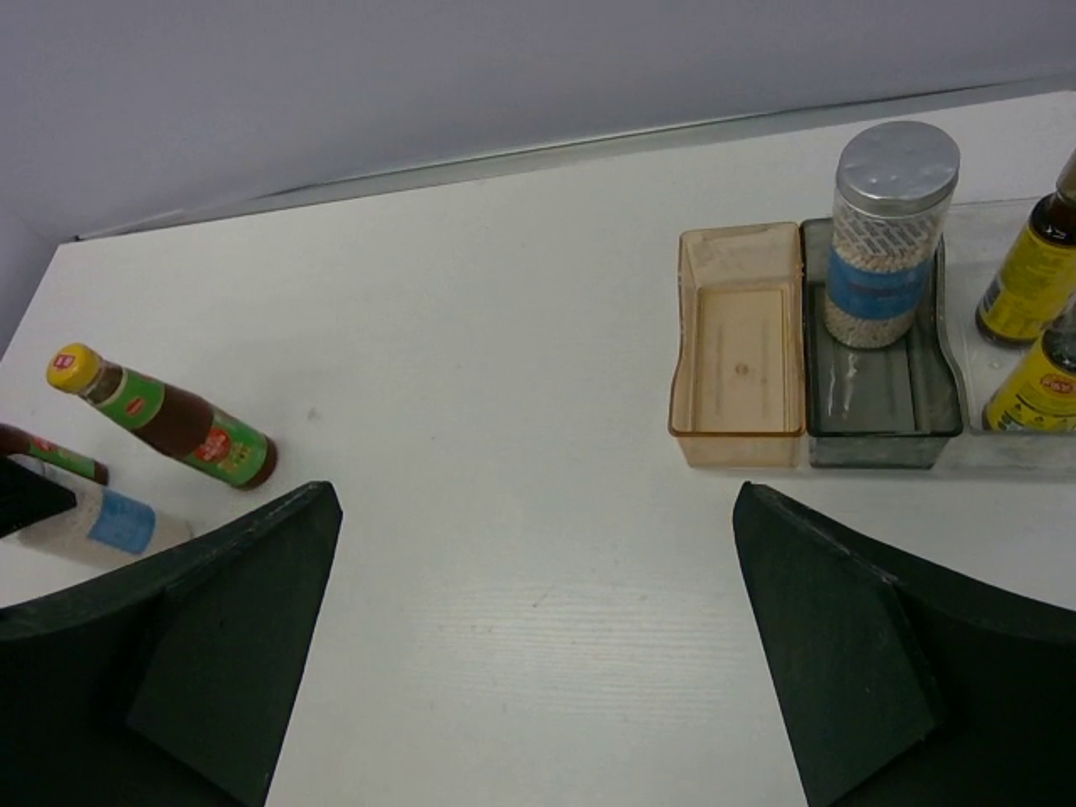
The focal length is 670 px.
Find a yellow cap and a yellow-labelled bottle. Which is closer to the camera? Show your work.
Yellow cap: at (76, 365), depth ≈ 42.7 cm
Yellow-labelled bottle: at (1036, 395), depth ≈ 34.1 cm
Depths: 34.1 < 42.7
Closer: yellow-labelled bottle
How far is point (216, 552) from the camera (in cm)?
9.9
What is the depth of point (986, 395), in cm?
41.8
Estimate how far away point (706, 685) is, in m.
0.397
